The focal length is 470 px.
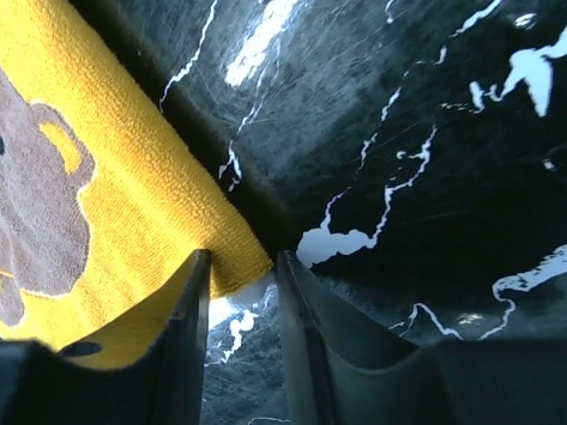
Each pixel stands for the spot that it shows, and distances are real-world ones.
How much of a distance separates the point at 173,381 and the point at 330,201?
0.074m

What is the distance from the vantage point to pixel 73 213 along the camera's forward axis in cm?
19.0

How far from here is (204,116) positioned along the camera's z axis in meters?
0.145

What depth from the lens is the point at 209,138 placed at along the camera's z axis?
14.8 centimetres

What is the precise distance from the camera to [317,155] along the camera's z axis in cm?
13.0

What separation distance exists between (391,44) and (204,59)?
0.183 feet

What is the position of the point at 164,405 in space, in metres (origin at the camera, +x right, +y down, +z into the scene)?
(-0.017, 0.028, 0.068)

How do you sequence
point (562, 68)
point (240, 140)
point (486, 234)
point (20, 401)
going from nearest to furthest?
point (20, 401), point (562, 68), point (486, 234), point (240, 140)

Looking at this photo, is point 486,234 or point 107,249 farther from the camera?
point 107,249

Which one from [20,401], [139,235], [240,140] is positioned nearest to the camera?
[20,401]

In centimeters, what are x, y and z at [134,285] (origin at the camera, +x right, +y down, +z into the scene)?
(-6.1, 3.0, 19.0)

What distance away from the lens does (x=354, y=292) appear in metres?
0.145

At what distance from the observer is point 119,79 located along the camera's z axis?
0.477ft

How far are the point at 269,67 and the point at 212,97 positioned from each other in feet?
0.075

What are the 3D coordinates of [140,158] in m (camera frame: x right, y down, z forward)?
(-0.046, -0.017, 0.147)

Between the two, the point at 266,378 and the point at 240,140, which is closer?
the point at 240,140

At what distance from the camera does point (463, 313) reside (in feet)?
0.422

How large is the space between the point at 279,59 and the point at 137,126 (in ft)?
0.171

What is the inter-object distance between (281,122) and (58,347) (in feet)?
0.697

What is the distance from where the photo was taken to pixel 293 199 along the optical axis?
14.1cm

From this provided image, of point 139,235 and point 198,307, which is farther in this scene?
point 139,235

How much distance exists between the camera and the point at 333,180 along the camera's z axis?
131mm

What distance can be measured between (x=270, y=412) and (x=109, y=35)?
0.158m
